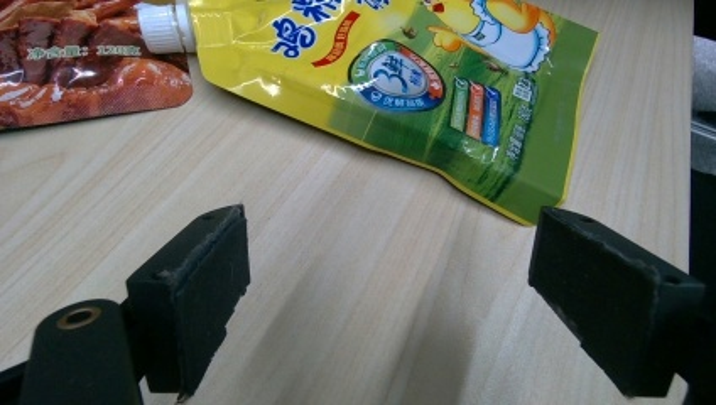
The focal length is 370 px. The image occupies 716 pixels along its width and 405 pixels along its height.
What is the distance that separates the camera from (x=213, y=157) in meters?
0.150

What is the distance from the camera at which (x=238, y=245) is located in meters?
0.086

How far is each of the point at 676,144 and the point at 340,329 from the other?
0.183m

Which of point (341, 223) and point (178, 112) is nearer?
point (341, 223)

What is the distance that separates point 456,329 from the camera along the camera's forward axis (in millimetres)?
122

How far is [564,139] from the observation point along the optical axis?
15.7cm

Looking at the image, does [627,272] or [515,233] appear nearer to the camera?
[627,272]

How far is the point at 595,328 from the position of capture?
0.242ft

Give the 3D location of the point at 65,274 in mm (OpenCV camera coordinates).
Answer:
(-97, 24, 121)

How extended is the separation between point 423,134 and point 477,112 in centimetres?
2.8

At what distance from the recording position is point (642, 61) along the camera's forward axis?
0.208 m

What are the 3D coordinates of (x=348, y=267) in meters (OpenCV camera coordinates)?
(-0.003, 0.023, 0.130)

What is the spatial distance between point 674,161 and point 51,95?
0.914 feet

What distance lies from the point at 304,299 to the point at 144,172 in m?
0.083

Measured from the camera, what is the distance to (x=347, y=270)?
0.130 metres

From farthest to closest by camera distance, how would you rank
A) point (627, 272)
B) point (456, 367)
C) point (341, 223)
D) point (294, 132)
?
1. point (294, 132)
2. point (341, 223)
3. point (456, 367)
4. point (627, 272)

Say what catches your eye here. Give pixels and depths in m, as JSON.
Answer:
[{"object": "pouch", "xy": [406, 83], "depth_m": 0.155}, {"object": "red-brown flat snack packet", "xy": [76, 68], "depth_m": 0.160}]

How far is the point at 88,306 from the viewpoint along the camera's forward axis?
0.203 ft
